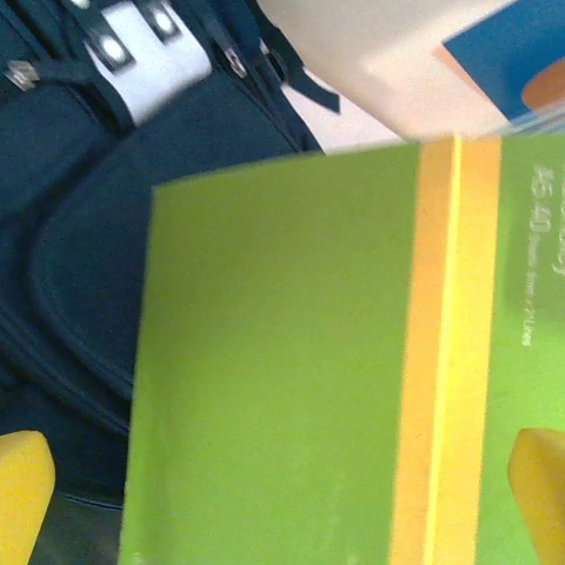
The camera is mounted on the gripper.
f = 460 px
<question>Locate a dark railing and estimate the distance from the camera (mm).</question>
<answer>There isn't a dark railing in this view.</answer>
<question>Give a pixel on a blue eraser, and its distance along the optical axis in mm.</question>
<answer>The camera can't see the blue eraser from here.</answer>
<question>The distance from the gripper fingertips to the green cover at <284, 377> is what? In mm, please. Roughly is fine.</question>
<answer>54 mm</answer>
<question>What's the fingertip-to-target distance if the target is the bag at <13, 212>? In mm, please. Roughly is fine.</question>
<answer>180 mm</answer>
